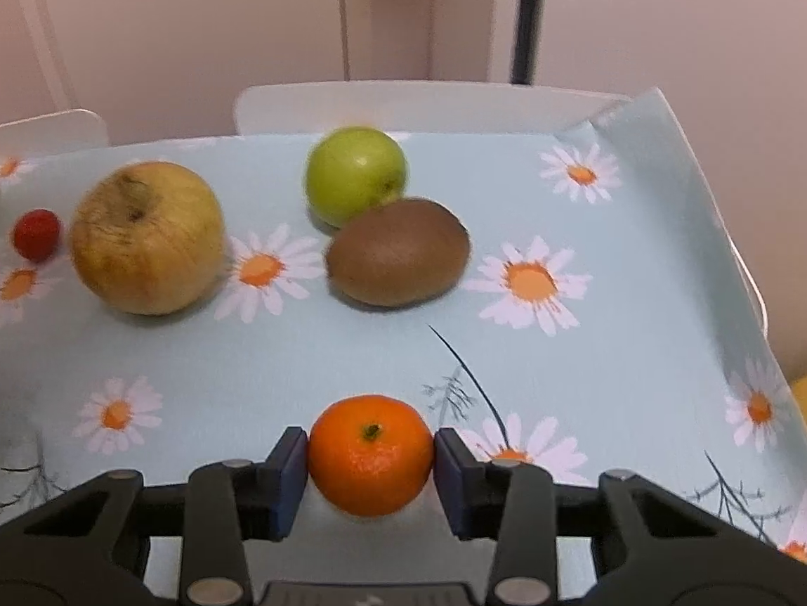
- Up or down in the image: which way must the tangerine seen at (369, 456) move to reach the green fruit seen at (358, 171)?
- up
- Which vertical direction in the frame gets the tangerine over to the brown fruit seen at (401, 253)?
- up
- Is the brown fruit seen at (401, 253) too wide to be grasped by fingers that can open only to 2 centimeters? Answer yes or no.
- yes
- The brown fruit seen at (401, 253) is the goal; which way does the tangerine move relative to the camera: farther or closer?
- farther
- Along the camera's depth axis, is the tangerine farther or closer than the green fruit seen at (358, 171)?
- closer
